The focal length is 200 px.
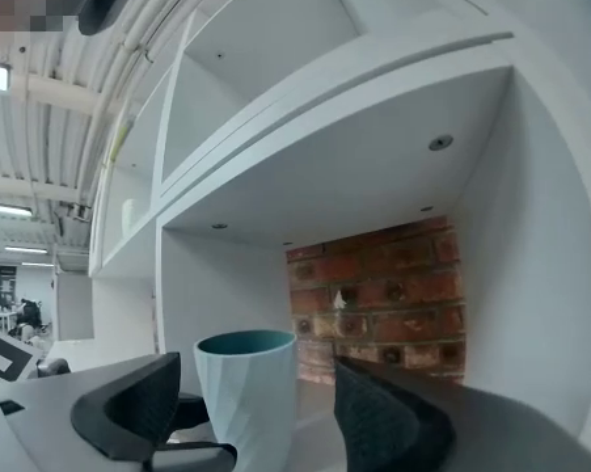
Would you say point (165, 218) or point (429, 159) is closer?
point (429, 159)

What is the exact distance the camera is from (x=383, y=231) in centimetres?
35.0

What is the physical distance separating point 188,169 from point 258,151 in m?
0.076

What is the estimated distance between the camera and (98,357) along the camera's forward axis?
41.1cm

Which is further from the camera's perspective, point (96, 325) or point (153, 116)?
point (96, 325)

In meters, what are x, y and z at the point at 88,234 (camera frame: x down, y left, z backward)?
(-0.143, 3.781, -2.467)

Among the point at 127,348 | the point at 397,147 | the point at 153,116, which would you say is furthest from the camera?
the point at 127,348

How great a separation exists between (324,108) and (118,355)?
91.7 centimetres

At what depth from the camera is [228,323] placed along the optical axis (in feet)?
0.665

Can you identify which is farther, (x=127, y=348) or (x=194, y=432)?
(x=127, y=348)

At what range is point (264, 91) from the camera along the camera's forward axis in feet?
1.223

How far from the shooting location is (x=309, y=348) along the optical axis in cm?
38.1

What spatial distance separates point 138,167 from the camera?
476 mm

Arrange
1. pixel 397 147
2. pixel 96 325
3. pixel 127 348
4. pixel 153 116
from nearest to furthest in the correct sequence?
pixel 397 147 < pixel 153 116 < pixel 96 325 < pixel 127 348

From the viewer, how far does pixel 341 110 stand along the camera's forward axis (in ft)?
0.271

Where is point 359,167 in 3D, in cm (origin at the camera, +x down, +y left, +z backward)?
(-4.2, -4.0, -12.1)

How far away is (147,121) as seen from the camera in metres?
0.352

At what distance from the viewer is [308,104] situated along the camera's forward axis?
3.59 inches

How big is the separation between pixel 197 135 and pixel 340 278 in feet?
1.107

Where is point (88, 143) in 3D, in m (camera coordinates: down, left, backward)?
(-0.865, 1.689, -1.059)

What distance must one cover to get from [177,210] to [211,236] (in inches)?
2.52

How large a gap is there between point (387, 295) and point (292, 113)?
0.328m

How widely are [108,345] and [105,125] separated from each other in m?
1.685
